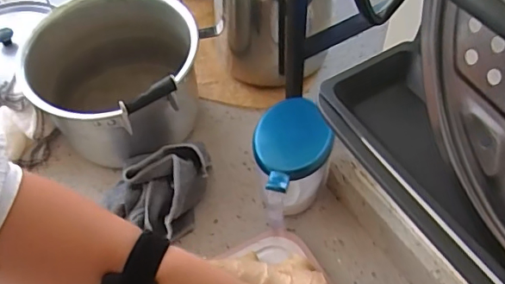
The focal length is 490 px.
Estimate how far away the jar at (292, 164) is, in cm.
50.5
